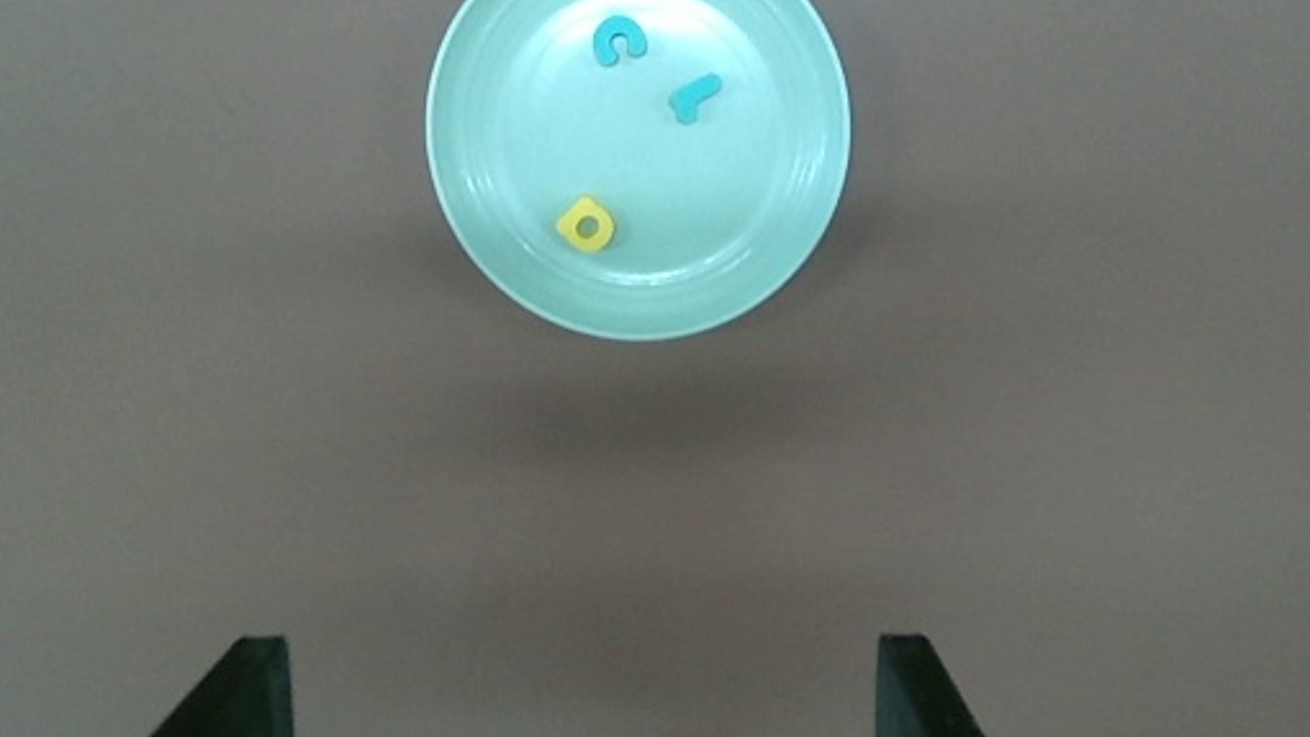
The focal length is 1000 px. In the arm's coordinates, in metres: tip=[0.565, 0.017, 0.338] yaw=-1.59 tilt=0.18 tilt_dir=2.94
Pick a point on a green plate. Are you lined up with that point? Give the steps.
Green plate: at (638, 70)
Spot straight below the gripper: (651, 226)
Offset right in the picture ≈ -0.004 m
Offset up in the picture ≈ 0.075 m
Picture right, in the arm's axes = (cos(yaw), sin(yaw)) = (cos(-1.59), sin(-1.59)) = (-0.019, -1.000)
Picture up, in the arm's axes = (-sin(yaw), cos(yaw)) = (1.000, -0.019)
Move = offset right × picture right + offset up × picture up = -0.004 × (-0.019, -1.000) + 0.075 × (1.000, -0.019) = (0.075, 0.003) m
New position = tip + move = (0.565, 0.017) + (0.075, 0.003) = (0.640, 0.020) m
Distance to move = √(0.075² + 0.003²) = 0.075 m
Lined up (within 0.02 m)? 0.075 ≥ 0.02, so no
